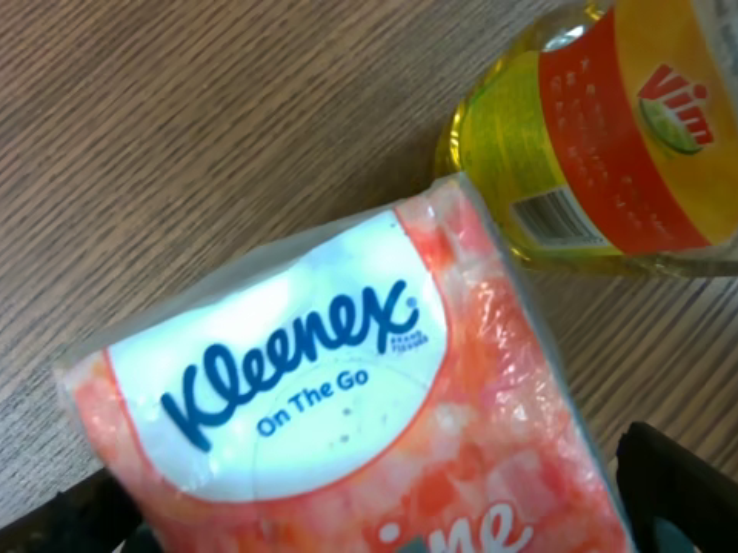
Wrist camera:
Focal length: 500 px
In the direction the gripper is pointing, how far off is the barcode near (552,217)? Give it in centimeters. about 4.0 centimeters
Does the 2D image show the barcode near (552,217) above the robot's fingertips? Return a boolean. true
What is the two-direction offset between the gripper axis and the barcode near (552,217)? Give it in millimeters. 34 millimeters to the right / 34 millimeters up
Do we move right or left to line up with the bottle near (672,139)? right
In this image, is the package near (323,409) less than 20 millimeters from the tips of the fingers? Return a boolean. false
